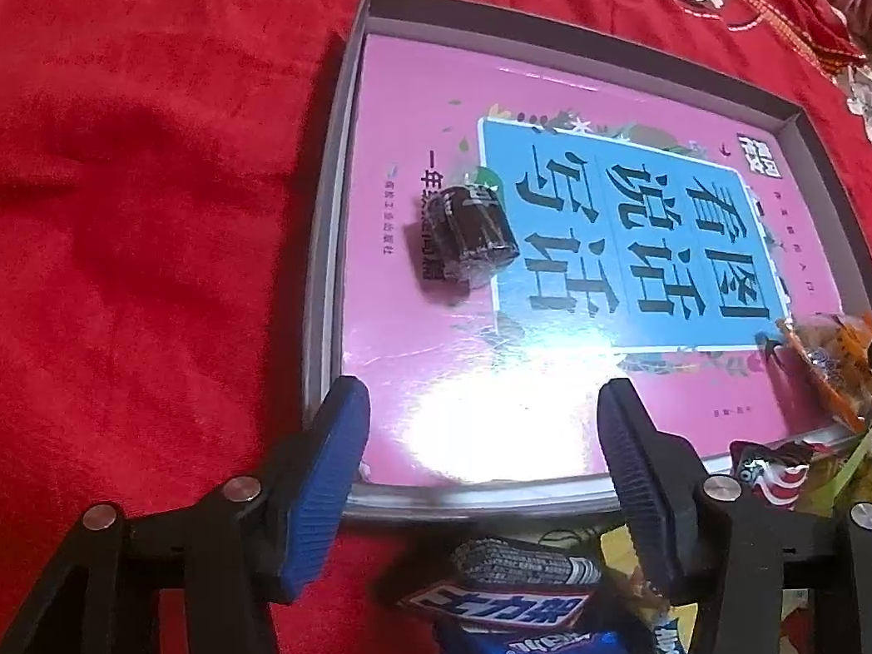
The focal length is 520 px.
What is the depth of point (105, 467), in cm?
10.8
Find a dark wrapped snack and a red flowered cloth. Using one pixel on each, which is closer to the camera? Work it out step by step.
Dark wrapped snack: pixel (468, 231), depth ≈ 17.4 cm
Red flowered cloth: pixel (81, 185), depth ≈ 15.3 cm
Compare the depths: 15.3 < 17.4
Answer: red flowered cloth
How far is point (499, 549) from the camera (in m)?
0.133
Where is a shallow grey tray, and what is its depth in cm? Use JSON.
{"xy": [332, 185], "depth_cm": 16.5}
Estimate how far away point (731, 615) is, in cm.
4.6
